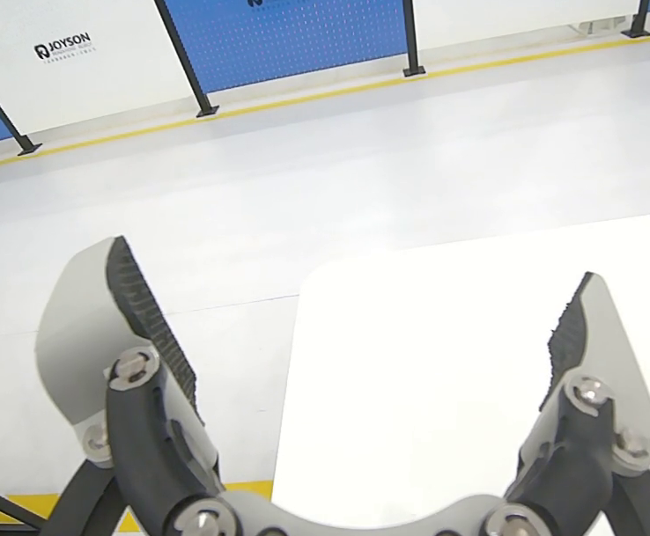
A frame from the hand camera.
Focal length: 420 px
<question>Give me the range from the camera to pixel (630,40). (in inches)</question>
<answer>87.4</answer>
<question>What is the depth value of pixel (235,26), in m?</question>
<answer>2.424</answer>
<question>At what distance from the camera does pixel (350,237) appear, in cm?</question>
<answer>164.3</answer>
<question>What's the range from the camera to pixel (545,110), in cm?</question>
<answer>192.1</answer>
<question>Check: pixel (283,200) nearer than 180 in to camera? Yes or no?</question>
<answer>Yes</answer>
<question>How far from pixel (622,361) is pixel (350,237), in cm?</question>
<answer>155.8</answer>
